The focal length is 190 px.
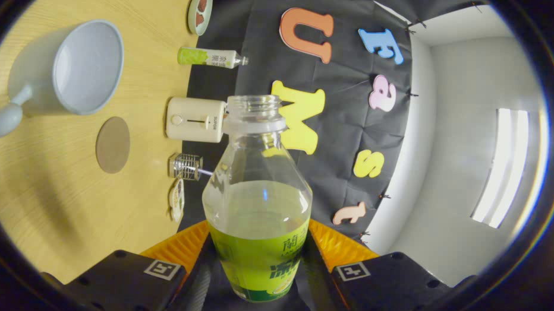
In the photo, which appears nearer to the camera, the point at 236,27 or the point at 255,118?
the point at 255,118

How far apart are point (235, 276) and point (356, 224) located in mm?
1378

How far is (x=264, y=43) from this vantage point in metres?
0.68

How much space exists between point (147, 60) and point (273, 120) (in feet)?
1.41

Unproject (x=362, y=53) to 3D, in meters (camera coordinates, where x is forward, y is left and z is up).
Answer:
(0.831, -0.490, 0.626)

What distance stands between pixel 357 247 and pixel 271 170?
73 mm

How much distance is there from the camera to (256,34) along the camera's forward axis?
0.65 metres

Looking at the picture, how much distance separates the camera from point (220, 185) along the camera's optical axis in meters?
0.09

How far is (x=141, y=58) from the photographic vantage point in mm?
281

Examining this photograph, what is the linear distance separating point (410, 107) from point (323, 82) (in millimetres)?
744

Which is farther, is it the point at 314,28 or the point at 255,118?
the point at 314,28

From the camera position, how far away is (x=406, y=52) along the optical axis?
91.4cm

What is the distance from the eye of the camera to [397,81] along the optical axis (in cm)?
95.9

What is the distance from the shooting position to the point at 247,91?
0.74 metres

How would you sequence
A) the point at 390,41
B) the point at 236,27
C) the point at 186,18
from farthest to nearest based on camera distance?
the point at 390,41 → the point at 236,27 → the point at 186,18

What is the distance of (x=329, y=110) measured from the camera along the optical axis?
891mm

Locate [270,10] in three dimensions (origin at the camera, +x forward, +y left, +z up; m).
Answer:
(0.611, 0.014, 0.734)

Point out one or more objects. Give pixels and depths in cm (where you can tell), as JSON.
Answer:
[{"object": "wooden table", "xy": [74, 208]}, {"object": "cream box-shaped appliance", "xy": [196, 119], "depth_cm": 46.7}, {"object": "small dish", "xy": [199, 11], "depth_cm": 41.9}]
